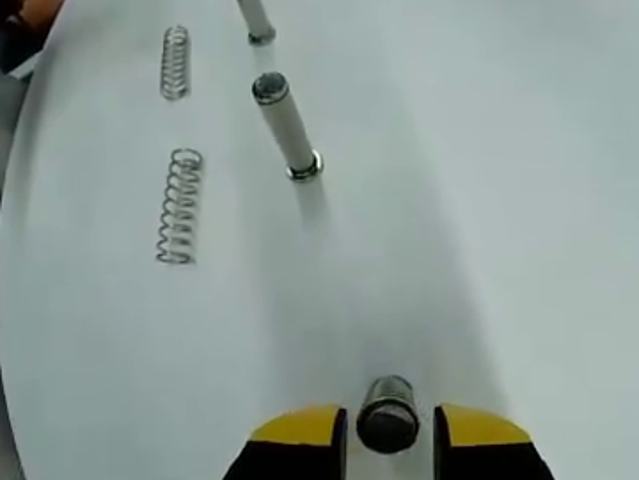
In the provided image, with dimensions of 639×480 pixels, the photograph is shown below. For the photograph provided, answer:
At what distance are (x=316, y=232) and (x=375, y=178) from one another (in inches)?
1.34

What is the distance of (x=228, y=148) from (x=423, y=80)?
0.334 feet

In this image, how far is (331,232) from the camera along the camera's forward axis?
0.16m

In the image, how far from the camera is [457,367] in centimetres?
13.1

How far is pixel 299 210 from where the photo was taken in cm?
16.1

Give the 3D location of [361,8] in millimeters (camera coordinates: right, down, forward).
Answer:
(20, -139, 195)

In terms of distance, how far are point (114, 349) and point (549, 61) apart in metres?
0.27

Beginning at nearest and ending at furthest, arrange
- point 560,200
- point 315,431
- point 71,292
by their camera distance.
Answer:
point 315,431 < point 560,200 < point 71,292

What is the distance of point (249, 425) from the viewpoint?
0.14m

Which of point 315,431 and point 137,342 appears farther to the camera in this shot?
point 137,342

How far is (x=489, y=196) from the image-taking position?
0.15m

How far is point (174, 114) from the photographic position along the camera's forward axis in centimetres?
19.1

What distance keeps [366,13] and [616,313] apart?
0.21 meters

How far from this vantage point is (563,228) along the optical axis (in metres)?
0.14

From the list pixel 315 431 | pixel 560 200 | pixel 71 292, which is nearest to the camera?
pixel 315 431

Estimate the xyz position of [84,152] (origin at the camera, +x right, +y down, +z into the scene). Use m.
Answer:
(-0.150, -0.054, 0.200)

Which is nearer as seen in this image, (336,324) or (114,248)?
(336,324)

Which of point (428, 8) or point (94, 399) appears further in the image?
point (428, 8)

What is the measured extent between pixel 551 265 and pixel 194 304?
0.503 ft

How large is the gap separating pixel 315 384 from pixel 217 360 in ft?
0.14

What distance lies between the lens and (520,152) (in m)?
0.15

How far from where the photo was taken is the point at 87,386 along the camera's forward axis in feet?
0.51

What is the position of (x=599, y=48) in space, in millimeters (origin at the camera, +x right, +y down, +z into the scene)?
(167, -122, 163)
